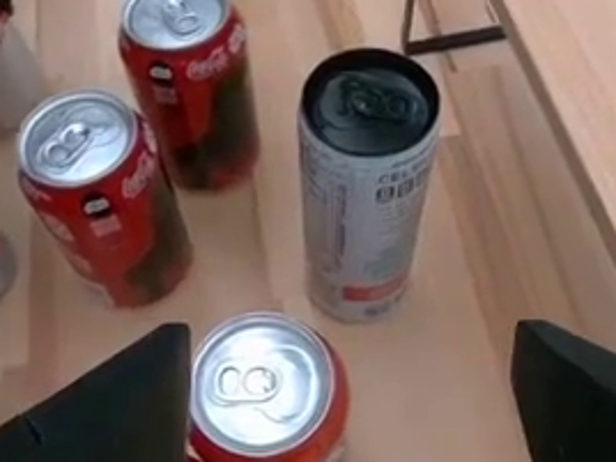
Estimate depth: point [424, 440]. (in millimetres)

383

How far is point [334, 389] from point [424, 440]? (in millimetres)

128

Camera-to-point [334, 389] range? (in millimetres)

274

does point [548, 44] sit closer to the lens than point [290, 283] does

Yes.

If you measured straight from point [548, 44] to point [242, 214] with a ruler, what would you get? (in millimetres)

206

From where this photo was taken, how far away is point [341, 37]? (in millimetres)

523

